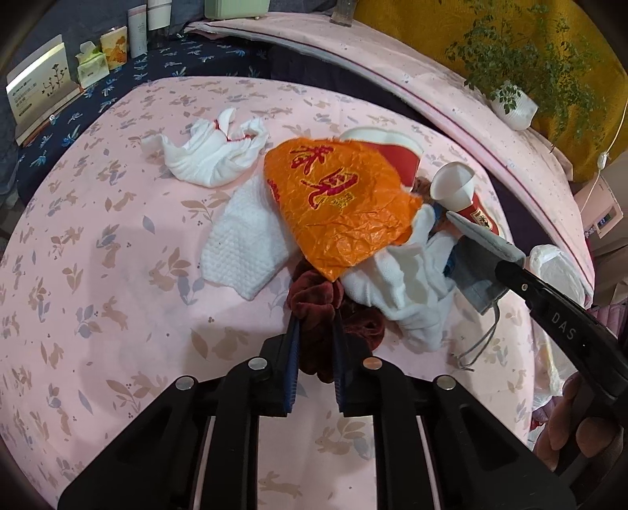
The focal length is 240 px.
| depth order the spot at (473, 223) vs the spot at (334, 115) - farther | spot at (334, 115) |
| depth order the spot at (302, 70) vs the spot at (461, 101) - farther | spot at (302, 70) |
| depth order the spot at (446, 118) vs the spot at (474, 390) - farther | spot at (446, 118) |
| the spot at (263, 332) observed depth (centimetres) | 15 |
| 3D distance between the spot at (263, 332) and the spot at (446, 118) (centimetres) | 44 |
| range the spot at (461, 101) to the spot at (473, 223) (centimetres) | 48 |
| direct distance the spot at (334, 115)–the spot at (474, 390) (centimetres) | 35 |
